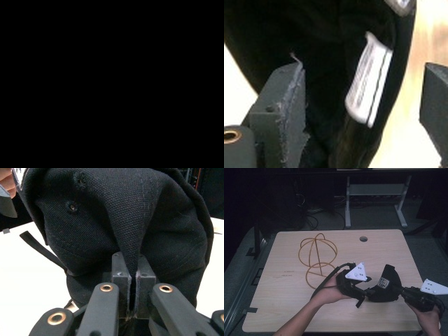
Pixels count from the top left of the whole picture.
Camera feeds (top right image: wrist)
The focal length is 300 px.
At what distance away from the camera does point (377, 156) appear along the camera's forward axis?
0.908 ft

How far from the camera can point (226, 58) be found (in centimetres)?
35.6

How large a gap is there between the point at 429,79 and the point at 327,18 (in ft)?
0.300

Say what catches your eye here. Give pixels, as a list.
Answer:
- cap (322, 34)
- white tag (369, 77)

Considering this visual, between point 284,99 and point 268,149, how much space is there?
0.045 feet

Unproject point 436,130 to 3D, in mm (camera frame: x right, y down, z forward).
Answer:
(32, 15, 95)

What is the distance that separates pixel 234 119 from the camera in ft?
1.013

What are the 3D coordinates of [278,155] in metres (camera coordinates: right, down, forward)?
(-0.015, 0.018, 0.078)

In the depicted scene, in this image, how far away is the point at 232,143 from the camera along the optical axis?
0.068 meters

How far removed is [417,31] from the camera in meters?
0.356

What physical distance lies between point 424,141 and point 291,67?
20.9 cm

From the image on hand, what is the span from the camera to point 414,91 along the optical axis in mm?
311

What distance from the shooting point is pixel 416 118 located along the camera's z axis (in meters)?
0.294

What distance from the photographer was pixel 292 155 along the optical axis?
0.086 meters
